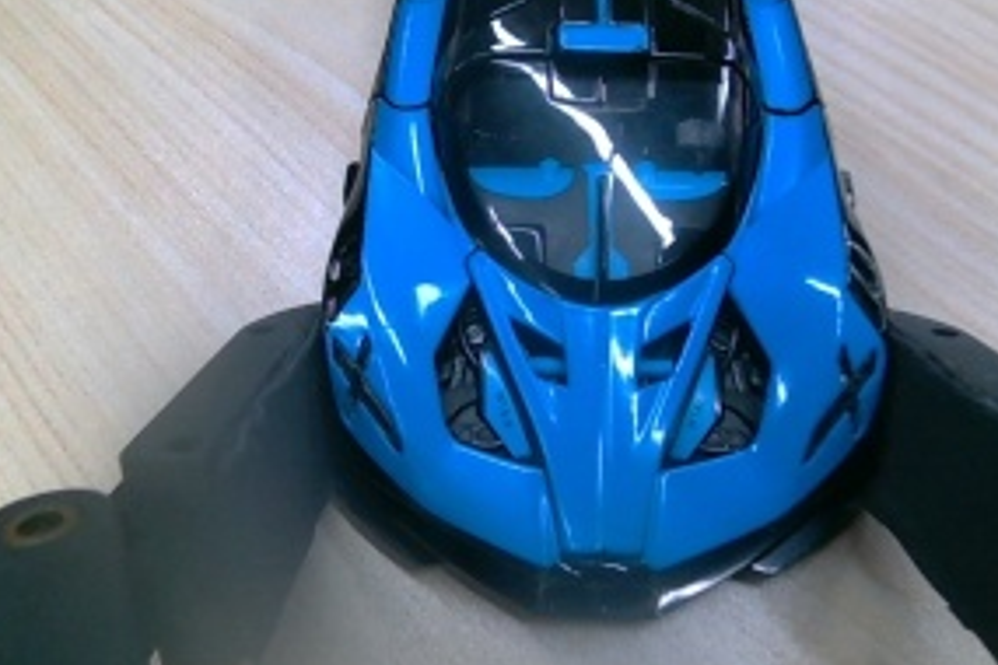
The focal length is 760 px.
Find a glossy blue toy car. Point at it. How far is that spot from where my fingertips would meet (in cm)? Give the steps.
Where the fingertips would meet: pixel (584, 355), depth ≈ 11.2 cm
Glossy blue toy car: pixel (604, 309), depth ≈ 9.1 cm
Ahead = object depth - fingertip depth = 9.1 - 11.2 = -2.1 cm
Right of the fingertips ≈ 0.1 cm
Down from the fingertips ≈ -0.7 cm
Straight-line distance = √(ahead² + right² + down²) = √((-2.1)² + 0.1² + (-0.7)²) = 2.2 cm
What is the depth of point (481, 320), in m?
0.091
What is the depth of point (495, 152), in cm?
10.1
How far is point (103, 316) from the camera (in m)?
0.116
